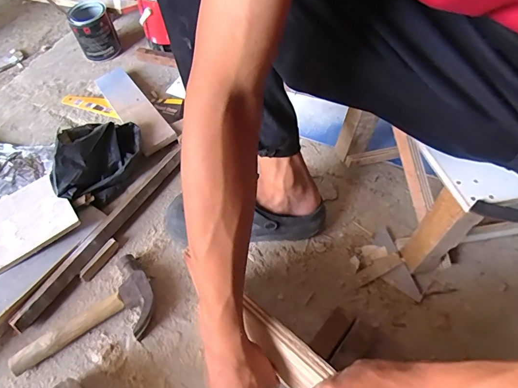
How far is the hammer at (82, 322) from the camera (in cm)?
54.4
